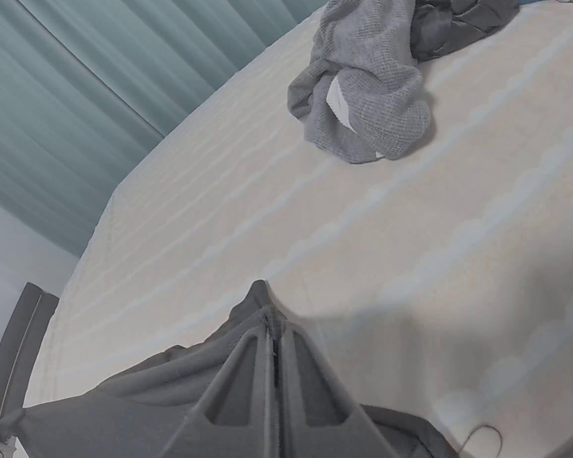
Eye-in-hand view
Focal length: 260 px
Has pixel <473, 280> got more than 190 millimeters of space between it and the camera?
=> No.
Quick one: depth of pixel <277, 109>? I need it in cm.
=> Roughly 42.9 centimeters.
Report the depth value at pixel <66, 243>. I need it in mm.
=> Estimated at 1787 millimeters.
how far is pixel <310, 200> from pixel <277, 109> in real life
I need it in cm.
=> About 25.9 centimeters apart.
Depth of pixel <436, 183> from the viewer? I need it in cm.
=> I'd estimate 17.8 centimeters.
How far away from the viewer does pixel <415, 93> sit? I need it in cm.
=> Maybe 18.2 centimeters.
